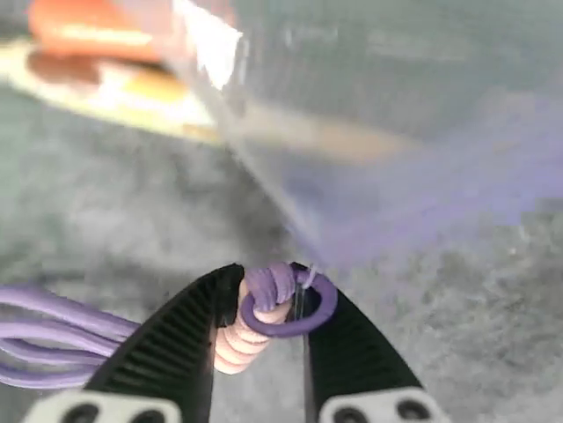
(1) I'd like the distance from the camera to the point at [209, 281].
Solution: ~118 millimeters
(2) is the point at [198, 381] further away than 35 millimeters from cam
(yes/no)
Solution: yes
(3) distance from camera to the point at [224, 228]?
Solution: ~131 millimeters
